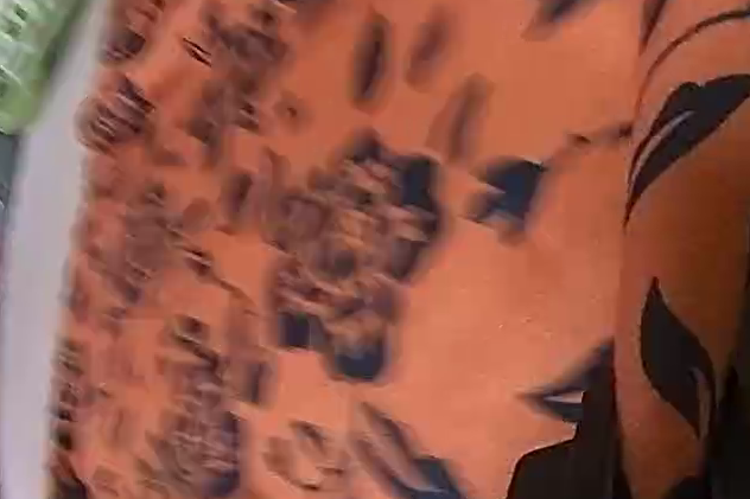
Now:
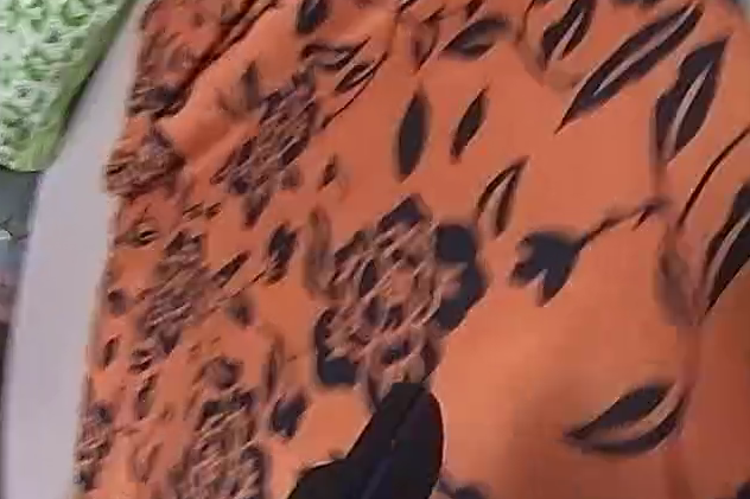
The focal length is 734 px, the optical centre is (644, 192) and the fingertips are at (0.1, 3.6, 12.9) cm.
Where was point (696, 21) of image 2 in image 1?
out of view
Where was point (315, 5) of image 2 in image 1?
out of view
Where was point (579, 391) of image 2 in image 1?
[542, 342]
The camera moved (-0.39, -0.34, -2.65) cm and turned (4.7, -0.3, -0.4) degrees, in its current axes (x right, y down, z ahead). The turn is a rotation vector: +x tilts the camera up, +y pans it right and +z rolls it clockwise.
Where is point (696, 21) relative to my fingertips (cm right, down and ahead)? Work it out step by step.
Same point in image 1: out of view, so can't triangulate
Depth ≈ 18.7 cm
Right of the camera = (x − centre x) × depth ÷ focal length = (696 − 644) × 18.7 ÷ 734 = 1.3 cm
Down from the camera = (y − centre y) × depth ÷ focal length = (21 − 192) × 18.7 ÷ 734 = -4.4 cm
Offset = (right, down, depth) − fingertips = (1.3, -4.4, 18.7) − (0.1, 3.6, 12.9) = (1.2, -8.0, 5.8) cm
If I closed now, would that point be between the fingertips? no
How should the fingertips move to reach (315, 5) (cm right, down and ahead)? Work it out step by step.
Same point in image 1: out of view, so can't triangulate
Depth ≈ 29.0 cm
Right of the camera ≈ -14.4 cm
Down from the camera ≈ -8.2 cm
Offset = (right, down, depth) − fingertips = (-14.4, -8.2, 29.0) − (0.1, 3.6, 12.9) = (-14.5, -11.8, 16.1) cm
If I closed now, would that point be between the fingertips? no
